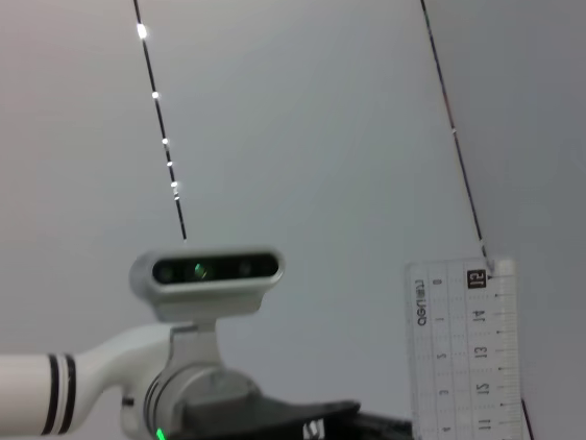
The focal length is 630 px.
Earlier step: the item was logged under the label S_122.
how far away is point x=318, y=315 from the ruler at pixel x=462, y=367
Answer: 20.9 cm
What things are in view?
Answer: A clear ruler, a white robot arm with a camera mounted on it, a dark gripper part and thin dark lines are in view.
Tell me how far into the scene the ruler at pixel x=462, y=367 sits, measured from the camera.
Answer: 85.7 cm
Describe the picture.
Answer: A white robot arm carrying a camera with a dark front appears beside a clear ruler with mirrored markings, against a pale grey surface crossed by thin dark lines.
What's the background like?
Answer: A plain, pale grey surface
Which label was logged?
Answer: S_122
how far is it point x=247, y=121 to point x=373, y=379
Answer: 38.7 cm
I want to know how far point x=247, y=121 is from the camera.
Answer: 85.8 cm
